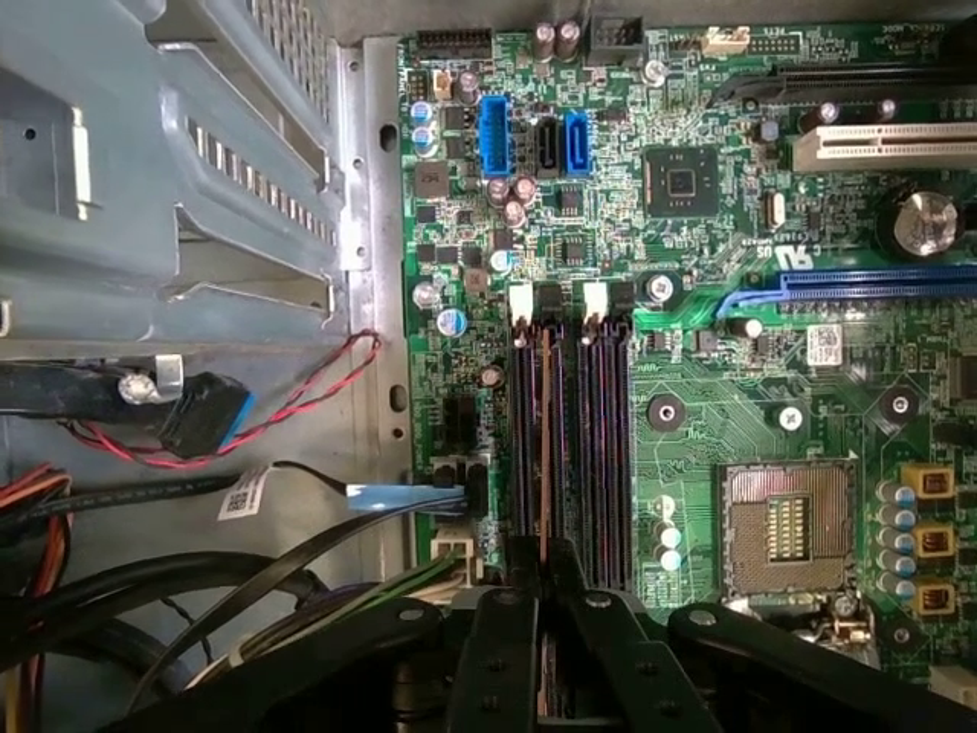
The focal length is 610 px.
1. Looking at the processor socket located at x=786, y=527, how wide is it?
1.7 inches
2. What distance separates the ram located at x=545, y=443 from the processor socket located at x=786, y=527?
3.4 inches
3. How far away does the ram located at x=545, y=443 sit from the point where this was shot?
6.9 inches
4. How far is the processor socket located at x=786, y=527 from where the picture was taken?
7.6 inches
